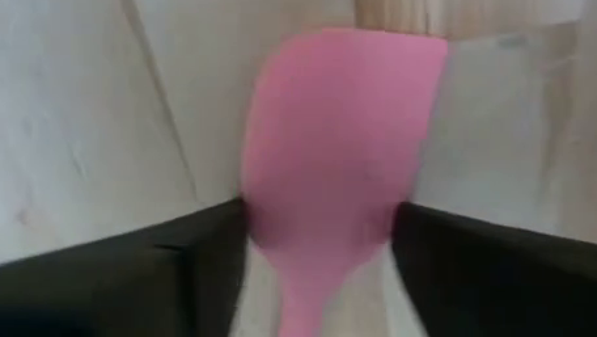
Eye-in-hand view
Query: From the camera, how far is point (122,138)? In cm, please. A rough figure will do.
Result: 8
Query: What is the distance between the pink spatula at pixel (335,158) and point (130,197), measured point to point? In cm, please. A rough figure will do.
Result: 4
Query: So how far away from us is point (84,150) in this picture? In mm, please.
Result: 82
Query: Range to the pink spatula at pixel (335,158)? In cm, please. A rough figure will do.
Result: 9
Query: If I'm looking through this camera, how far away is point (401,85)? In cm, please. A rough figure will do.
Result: 8
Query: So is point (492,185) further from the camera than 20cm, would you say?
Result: No.
